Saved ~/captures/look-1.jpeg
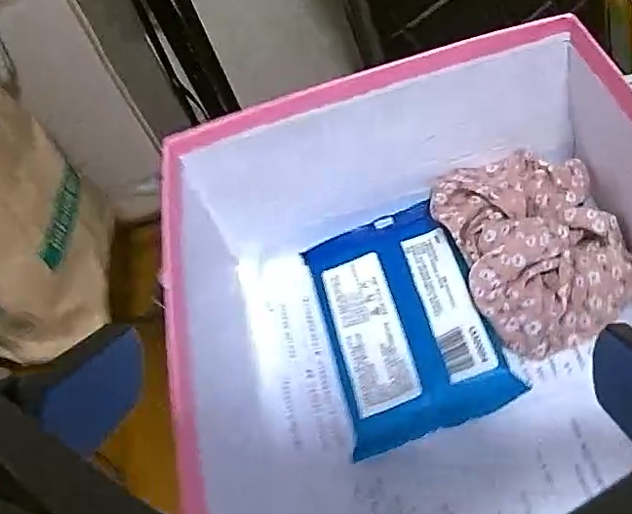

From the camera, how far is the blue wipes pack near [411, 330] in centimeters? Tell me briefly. I'd estimate 34.7 cm.
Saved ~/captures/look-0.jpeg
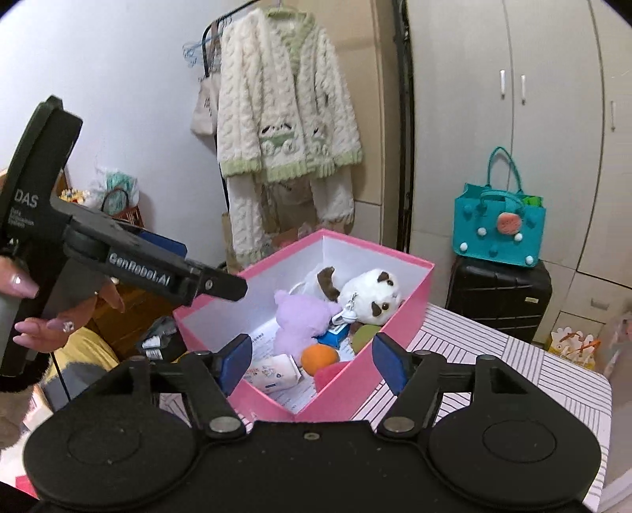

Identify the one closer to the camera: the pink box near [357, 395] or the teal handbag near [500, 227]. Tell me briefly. The pink box is nearer.
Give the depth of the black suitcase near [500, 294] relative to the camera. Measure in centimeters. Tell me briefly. About 78.2 cm from the camera.
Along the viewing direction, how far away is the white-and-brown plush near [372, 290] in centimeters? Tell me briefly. The depth is 37.4 cm.
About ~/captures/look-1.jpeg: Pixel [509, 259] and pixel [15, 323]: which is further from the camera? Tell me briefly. That's pixel [15, 323].
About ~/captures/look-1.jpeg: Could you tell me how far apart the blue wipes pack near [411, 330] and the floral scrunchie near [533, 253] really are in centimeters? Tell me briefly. That's roughly 6.8 cm.
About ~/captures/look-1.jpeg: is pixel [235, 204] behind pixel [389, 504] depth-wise Yes
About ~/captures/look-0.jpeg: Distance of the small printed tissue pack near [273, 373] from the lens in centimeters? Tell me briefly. That's 34.7 cm.
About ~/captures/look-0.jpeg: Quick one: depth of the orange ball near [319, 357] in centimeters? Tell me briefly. The depth is 35.9 cm.
